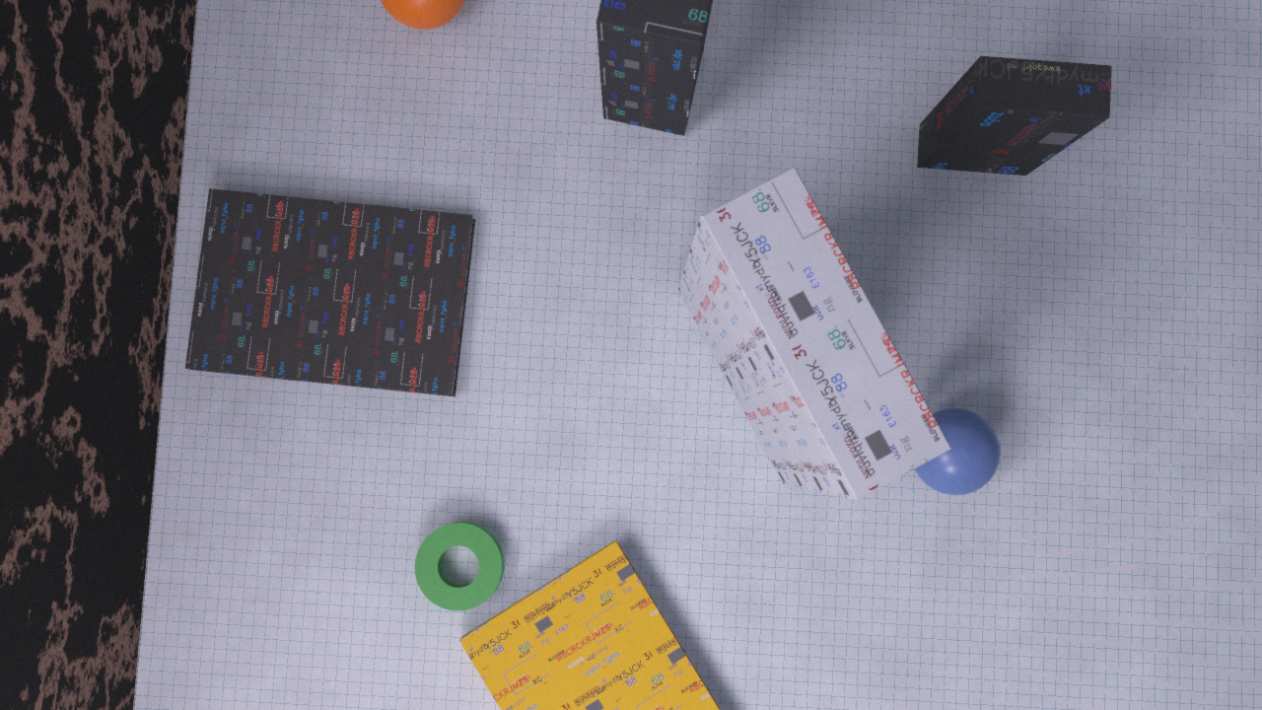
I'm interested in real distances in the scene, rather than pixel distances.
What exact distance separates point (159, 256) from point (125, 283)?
8.6cm

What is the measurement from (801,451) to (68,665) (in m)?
0.79

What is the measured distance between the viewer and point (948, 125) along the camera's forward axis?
0.84 m

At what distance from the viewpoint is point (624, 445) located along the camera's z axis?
3.003 feet

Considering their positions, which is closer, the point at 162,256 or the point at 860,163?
the point at 860,163

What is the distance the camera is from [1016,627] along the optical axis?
90.4 cm

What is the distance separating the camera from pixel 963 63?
0.94 meters

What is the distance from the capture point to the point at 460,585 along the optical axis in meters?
0.90

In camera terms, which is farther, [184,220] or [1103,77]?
[184,220]

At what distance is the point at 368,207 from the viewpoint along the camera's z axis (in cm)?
91.3

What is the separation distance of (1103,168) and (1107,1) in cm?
14.0

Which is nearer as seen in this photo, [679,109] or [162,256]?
[679,109]

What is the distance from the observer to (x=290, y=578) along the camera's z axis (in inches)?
35.66

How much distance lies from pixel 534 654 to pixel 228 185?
1.470 ft

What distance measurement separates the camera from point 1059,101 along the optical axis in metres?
0.77

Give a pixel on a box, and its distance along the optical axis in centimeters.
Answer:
[805,345], 62.4 centimeters

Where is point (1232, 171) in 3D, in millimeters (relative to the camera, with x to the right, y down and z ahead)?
(489, -150, 935)

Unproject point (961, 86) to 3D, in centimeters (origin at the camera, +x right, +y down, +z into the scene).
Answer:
(23.5, -19.1, 81.6)
